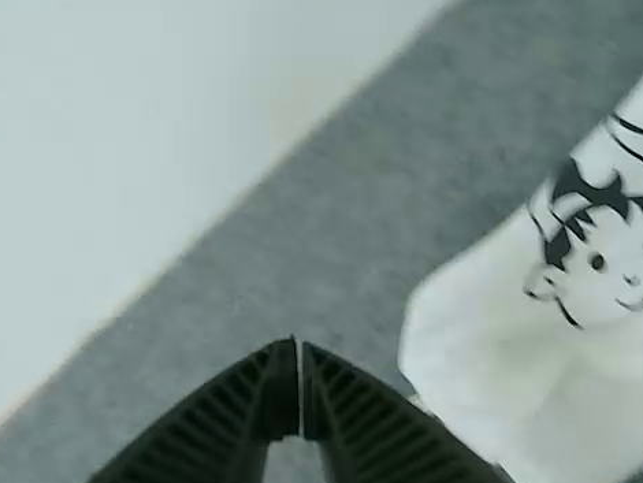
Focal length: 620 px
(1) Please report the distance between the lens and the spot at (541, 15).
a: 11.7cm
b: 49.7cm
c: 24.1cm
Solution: b
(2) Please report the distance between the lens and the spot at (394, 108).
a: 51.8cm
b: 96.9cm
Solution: a
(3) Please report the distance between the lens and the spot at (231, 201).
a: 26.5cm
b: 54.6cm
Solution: b
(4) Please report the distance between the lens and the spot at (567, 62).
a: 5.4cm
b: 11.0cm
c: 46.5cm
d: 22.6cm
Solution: c
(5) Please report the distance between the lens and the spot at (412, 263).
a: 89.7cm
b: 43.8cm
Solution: b
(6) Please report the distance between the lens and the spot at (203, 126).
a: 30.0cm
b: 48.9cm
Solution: b
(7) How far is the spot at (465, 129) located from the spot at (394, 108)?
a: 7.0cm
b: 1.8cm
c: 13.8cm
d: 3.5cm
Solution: a
